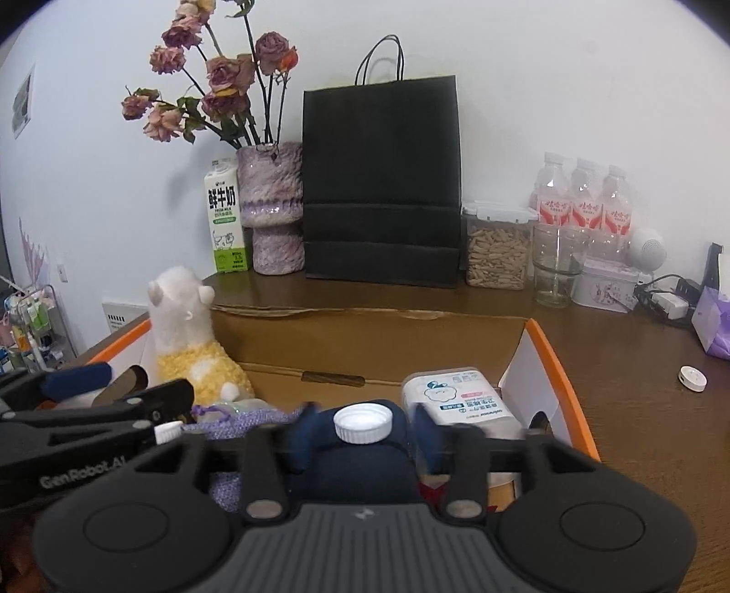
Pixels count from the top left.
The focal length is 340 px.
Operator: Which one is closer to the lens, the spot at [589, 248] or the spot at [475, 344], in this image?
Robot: That's the spot at [475, 344].
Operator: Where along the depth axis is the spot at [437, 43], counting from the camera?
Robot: Maybe 42.8 centimetres.
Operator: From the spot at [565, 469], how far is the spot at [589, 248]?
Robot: About 51.8 centimetres.
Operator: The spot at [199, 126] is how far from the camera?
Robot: Looks like 47.2 centimetres.
